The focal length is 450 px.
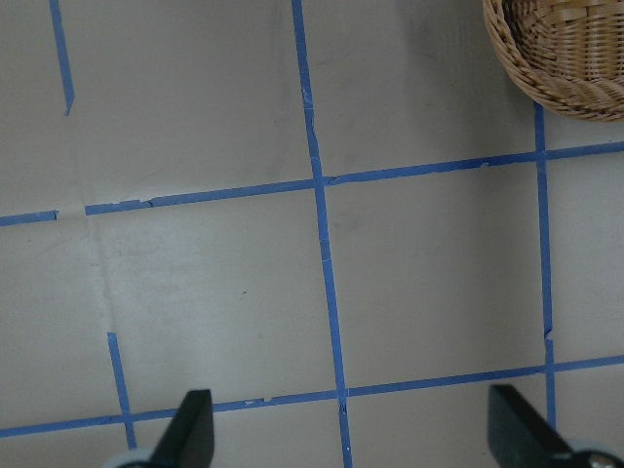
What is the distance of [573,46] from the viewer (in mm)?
447

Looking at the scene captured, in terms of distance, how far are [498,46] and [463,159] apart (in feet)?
0.39

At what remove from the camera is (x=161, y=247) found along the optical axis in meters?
0.48

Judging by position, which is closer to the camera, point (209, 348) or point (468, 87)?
point (468, 87)

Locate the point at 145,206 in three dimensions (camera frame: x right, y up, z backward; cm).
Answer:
(-17.5, 3.1, -47.4)

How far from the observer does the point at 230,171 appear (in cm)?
47.0

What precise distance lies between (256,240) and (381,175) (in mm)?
148

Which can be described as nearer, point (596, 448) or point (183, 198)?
point (183, 198)

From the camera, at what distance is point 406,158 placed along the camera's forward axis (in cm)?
47.1

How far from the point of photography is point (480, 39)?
455 mm

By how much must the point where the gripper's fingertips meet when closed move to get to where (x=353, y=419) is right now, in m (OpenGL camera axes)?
(0.033, -0.150, -0.351)

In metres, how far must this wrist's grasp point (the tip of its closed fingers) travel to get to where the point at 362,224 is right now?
0.33

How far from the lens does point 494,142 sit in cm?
47.0

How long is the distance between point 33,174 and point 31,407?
259 mm

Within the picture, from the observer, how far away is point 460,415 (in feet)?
1.68

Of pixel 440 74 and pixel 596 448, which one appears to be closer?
pixel 440 74

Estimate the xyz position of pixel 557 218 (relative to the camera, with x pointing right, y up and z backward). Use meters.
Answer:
(0.260, 0.018, -0.482)

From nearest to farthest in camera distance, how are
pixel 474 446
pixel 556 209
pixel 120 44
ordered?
pixel 120 44
pixel 556 209
pixel 474 446

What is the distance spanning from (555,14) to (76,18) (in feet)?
1.55

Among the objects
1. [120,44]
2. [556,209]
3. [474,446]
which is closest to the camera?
[120,44]

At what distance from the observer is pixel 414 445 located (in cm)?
51.6

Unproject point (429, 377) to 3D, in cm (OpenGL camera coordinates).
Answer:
(13.0, -15.9, -50.5)

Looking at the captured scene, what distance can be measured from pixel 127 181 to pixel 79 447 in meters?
0.31

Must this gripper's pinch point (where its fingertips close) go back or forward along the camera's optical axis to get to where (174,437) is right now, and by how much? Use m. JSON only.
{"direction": "back", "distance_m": 0.044}

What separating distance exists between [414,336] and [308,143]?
239mm

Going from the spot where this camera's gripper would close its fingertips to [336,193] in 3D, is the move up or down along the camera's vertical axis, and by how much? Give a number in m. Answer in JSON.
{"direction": "up", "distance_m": 0.102}

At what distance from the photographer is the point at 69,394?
0.50 m
